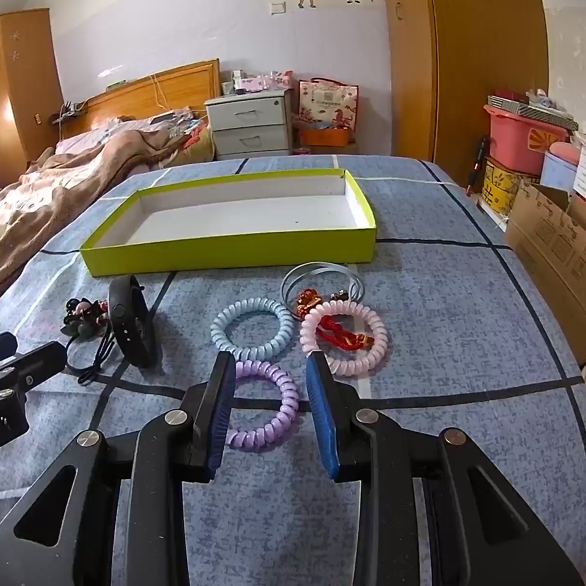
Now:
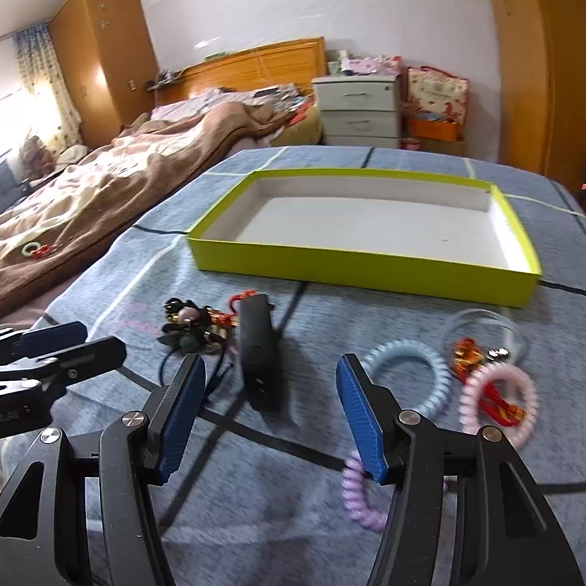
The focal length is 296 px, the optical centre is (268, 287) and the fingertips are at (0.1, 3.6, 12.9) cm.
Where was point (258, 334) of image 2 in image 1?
[120, 300]
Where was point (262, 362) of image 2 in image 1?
[118, 316]
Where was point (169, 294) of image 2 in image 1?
[70, 298]
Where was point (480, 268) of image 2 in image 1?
[318, 232]
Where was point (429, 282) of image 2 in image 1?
[272, 252]
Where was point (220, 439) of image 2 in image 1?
[111, 395]
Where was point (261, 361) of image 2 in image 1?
[117, 316]
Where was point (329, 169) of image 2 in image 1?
[203, 180]
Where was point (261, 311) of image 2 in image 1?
[125, 286]
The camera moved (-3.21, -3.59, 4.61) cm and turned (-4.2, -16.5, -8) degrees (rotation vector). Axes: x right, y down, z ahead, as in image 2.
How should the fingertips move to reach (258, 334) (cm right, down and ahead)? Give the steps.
Same point in image 1: (120, 300)
Lens distortion: large, but it mostly cancels out here
Without the rotation = (120, 300) rotated by (4.2, 16.5, 8) degrees = (216, 265)
Parallax in y = 265 − 334 = -69 px
Pixels from centre = 265 − 287 = -22 px
Depth = (focal length × move down − pixels from centre × move ahead) / parallax = (296 × (-3.59) − (-22) × 4.61) / (-69) = (-1062.64 − (-101.42)) / (-69) = -961.22 / (-69) = 13.9 cm
Right of the camera = (x − centre x) × depth / focal length = (258 − 268) × 13.9 / 296 = -0.5 cm
Down from the camera = (y − centre y) × depth / focal length = (334 − 287) × 13.9 / 296 = 2.2 cm
From the fingertips = (right, down, depth) − fingertips = (-0.5, 2.2, 13.9) − (0.1, 3.6, 12.9) = (-0.6, -1.4, 1.0) cm
Between the fingers? maybe
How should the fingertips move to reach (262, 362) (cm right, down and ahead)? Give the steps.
Same point in image 1: (118, 316)
Lens distortion: large, but it mostly cancels out here
Without the rotation = (118, 316) rotated by (4.2, 16.5, 8) degrees = (213, 279)
Parallax in y = 279 − 362 = -83 px
Pixels from centre = 279 − 287 = -8 px
Depth = (focal length × move down − pixels from centre × move ahead) / parallax = (296 × (-3.59) − (-8) × 4.61) / (-83) = (-1062.64 − (-36.88)) / (-83) = -1025.76 / (-83) = 12.4 cm
Right of the camera = (x − centre x) × depth / focal length = (262 − 268) × 12.4 / 296 = -0.3 cm
Down from the camera = (y − centre y) × depth / focal length = (362 − 287) × 12.4 / 296 = 3.1 cm
From the fingertips = (right, down, depth) − fingertips = (-0.3, 3.1, 12.4) − (0.1, 3.6, 12.9) = (-0.4, -0.5, -0.5) cm
Between the fingers? yes
